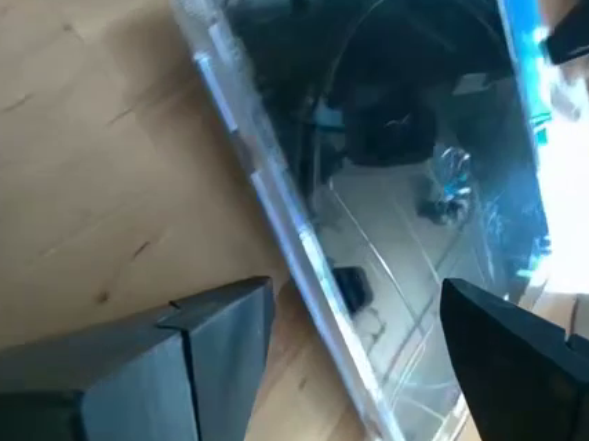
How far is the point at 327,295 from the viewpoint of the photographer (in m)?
0.116

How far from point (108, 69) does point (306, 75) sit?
52mm

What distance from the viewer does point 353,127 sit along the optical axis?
128 millimetres

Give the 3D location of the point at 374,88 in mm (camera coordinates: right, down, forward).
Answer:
(24, -40, 134)

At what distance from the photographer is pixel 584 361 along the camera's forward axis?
6.2cm

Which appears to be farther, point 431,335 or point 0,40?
point 431,335

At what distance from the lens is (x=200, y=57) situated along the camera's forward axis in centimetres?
9.5

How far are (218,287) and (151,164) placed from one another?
2.9 cm

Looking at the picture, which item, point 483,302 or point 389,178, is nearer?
point 483,302

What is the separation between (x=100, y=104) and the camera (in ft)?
0.264

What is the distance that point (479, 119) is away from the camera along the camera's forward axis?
172mm

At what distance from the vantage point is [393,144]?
14.0 centimetres

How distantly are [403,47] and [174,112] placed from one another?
3.40 inches

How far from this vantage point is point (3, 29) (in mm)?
72

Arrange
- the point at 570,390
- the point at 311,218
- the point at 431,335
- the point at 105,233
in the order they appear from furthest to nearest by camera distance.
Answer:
the point at 431,335
the point at 311,218
the point at 105,233
the point at 570,390

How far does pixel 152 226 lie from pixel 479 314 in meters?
0.064

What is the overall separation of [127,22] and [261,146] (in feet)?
0.120

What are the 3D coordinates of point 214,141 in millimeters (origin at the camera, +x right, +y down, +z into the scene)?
(-17, -17, 96)

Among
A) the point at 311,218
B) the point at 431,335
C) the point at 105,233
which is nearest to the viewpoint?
the point at 105,233

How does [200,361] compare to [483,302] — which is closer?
[200,361]

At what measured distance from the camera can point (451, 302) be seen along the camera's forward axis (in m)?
0.097

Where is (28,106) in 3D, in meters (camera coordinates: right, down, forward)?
(-0.043, -0.018, 0.074)
